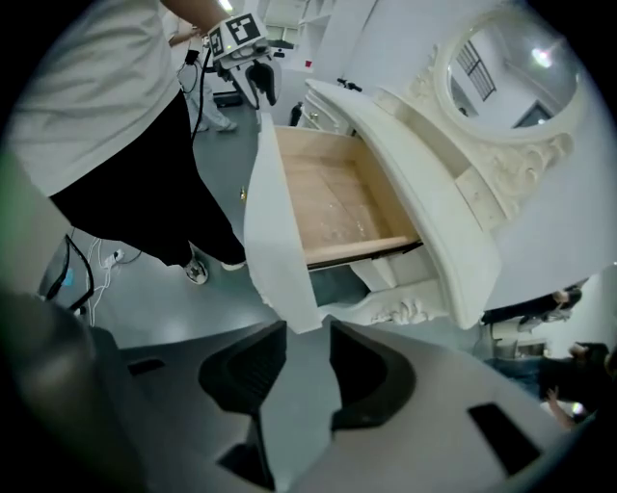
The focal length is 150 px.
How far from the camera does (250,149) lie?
1.152 meters

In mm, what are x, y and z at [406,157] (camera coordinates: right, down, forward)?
(194, -186, 235)

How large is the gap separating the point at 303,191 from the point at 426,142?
0.563m

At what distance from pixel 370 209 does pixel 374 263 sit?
13.5cm

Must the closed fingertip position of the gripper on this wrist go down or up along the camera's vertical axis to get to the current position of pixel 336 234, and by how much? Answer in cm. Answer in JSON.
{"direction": "up", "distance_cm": 8.2}

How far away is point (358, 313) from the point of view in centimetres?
38.8

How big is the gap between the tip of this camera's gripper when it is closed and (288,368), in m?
0.805

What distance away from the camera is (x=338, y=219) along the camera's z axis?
0.991ft

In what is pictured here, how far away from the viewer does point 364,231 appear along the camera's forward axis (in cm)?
30.6

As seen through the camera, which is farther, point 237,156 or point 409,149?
point 237,156

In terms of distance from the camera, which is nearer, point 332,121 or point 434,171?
point 434,171

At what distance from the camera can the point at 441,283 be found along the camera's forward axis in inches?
6.87

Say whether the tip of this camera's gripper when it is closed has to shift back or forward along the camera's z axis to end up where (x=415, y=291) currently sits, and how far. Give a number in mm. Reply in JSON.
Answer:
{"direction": "forward", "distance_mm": 123}

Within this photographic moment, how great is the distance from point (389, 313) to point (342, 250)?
0.217 metres

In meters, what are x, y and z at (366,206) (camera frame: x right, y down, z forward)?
(0.139, -0.105, 0.339)

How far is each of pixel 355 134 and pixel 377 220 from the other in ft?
0.815

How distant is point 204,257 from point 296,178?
76.0 cm

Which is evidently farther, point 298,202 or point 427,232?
point 298,202

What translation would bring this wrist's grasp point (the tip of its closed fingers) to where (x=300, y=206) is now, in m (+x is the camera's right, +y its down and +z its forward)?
(-0.014, -0.140, 0.183)

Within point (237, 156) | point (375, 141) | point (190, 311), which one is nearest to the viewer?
point (375, 141)

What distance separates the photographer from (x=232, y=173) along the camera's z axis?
100.8cm

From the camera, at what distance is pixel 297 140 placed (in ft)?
0.994

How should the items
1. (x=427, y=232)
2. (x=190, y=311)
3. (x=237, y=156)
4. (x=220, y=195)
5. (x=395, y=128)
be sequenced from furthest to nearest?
(x=237, y=156), (x=220, y=195), (x=190, y=311), (x=395, y=128), (x=427, y=232)

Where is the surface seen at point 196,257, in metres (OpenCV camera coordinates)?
(-0.682, 0.052, 0.735)

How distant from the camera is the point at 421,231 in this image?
18.2 cm

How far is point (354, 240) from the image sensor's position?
29.0 centimetres

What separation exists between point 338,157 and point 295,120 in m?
0.734
